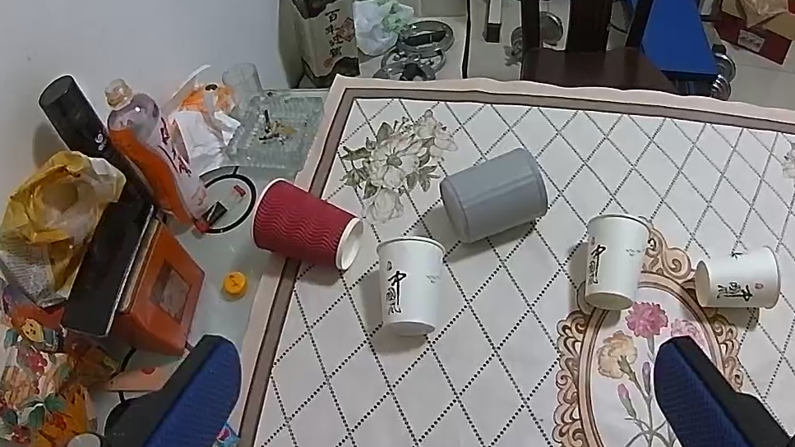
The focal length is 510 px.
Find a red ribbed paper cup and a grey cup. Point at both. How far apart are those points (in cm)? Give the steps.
Red ribbed paper cup: at (300, 225), depth ~ 52.5 cm
Grey cup: at (496, 195), depth ~ 52.9 cm
Gap across the image ~ 21.1 cm
Depth gap = 52.9 - 52.5 = 0.4 cm
Total distance = sqrt(gap across the image**2 + depth gap**2) = sqrt(21.1**2 + 0.4**2) = 21.1 cm
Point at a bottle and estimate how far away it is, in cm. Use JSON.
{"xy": [136, 126], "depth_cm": 48.2}
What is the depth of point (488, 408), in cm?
46.1
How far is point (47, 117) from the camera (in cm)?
42.5
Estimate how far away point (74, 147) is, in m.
0.46
